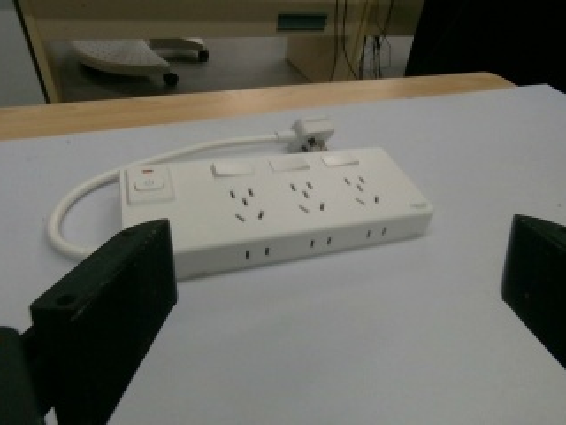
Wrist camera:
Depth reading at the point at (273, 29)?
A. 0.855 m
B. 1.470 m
B. 1.470 m
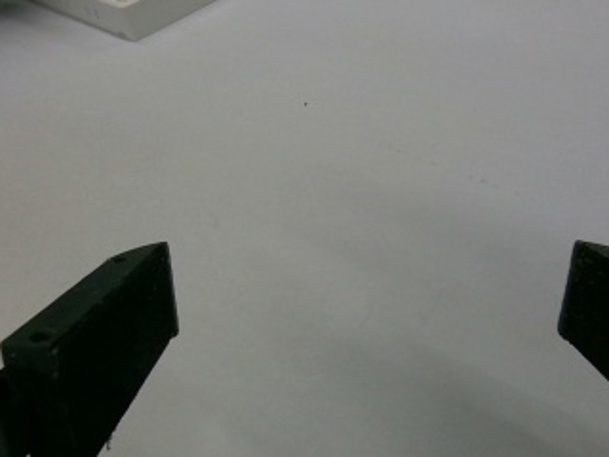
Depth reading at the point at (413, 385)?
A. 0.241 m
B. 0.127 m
B. 0.127 m
